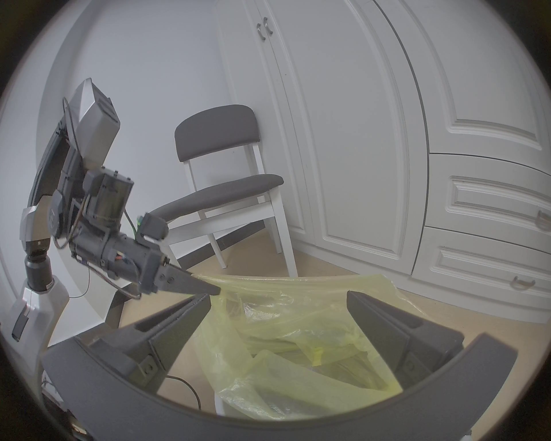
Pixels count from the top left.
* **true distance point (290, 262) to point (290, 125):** 47.6 cm
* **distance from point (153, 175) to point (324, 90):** 93.2 cm
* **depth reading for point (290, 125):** 49.0 cm
